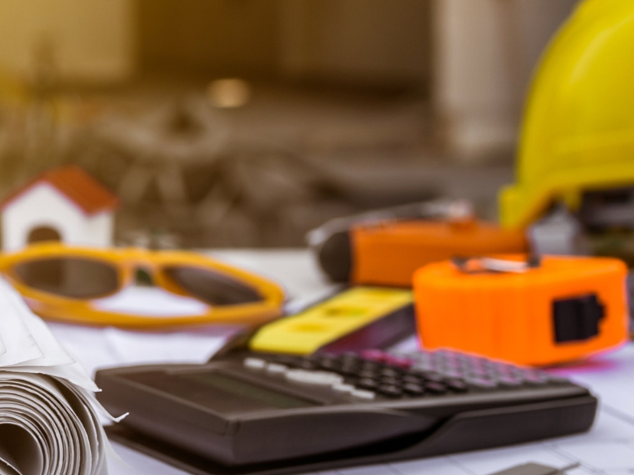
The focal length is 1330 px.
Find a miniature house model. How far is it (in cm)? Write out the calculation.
Pixel: (59, 211)
Edges: (2, 218), (118, 204)
Apparent size = √((118 - 2)² + (218 - 204)²) = 117 px
Physical size ≈ 6.6 cm
Depth = focal length × physical size / apparent size = 1330 × 6.6 / 117 = 75.0 cm
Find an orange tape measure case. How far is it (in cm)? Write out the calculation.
Pixel: (522, 307)
Edges: (416, 307), (625, 307)
Apparent size = 625 - 416 = 209 px
Physical size ≈ 8.8 cm
Depth = focal length × physical size / apparent size = 1330 × 8.8 / 209 = 56.0 cm
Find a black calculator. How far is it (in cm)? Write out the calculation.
Pixel: (335, 408)
Edges: (111, 412), (594, 401)
Apparent size = √((594 - 111)² + (412 - 401)²) = 483 px
Physical size ≈ 16.9 cm
Depth = focal length × physical size / apparent size = 1330 × 16.9 / 483 = 46.5 cm
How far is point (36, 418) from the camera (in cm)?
40.6
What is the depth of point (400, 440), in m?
0.46
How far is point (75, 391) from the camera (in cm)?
41.0
